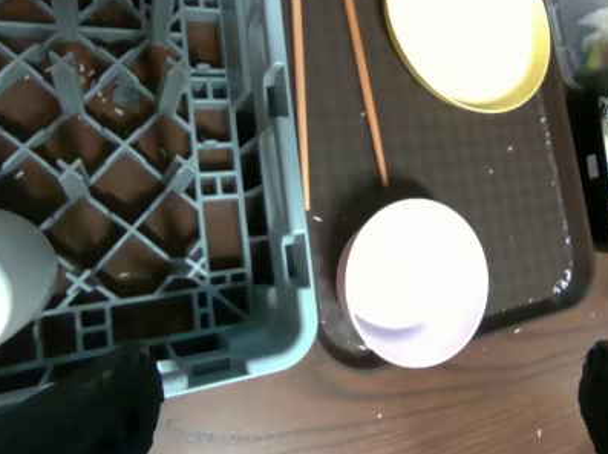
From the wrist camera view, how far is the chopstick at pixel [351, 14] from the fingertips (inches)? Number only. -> 14.4
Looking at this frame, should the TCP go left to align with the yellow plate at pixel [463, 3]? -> No
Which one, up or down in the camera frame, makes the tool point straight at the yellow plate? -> up
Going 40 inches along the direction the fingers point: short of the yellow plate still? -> No
